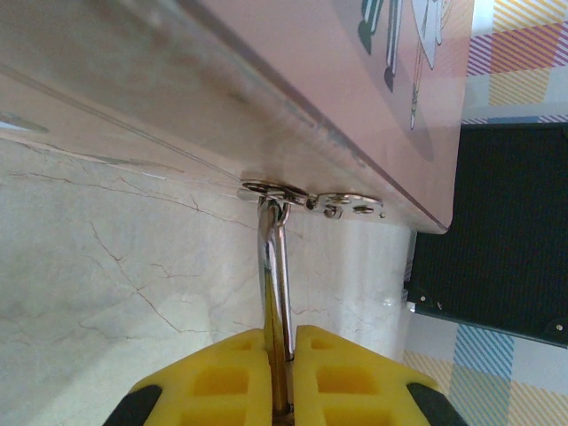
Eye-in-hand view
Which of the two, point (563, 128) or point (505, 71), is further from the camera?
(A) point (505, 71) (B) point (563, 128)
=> A
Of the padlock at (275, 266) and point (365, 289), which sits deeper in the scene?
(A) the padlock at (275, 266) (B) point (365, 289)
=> B
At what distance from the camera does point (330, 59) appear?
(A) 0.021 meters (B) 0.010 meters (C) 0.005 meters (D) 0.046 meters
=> D
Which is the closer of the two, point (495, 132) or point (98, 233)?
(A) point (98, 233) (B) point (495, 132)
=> A
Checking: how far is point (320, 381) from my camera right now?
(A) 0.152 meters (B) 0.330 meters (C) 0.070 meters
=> C
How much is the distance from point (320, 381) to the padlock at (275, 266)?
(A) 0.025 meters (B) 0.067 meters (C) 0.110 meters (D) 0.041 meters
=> A
